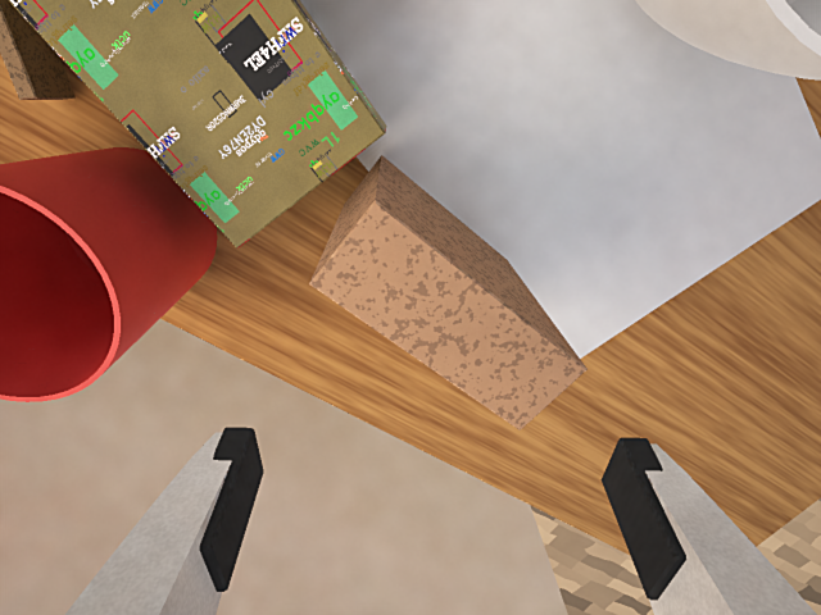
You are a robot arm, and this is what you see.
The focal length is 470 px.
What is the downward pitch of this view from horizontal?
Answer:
approximately 66°
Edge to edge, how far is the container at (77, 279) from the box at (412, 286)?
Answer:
approximately 3 inches
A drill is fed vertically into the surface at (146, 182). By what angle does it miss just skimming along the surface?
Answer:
approximately 1°
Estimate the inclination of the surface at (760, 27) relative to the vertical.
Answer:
approximately 2°
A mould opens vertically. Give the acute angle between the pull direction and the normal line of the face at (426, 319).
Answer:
approximately 0°
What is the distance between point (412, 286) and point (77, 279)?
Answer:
approximately 10 inches
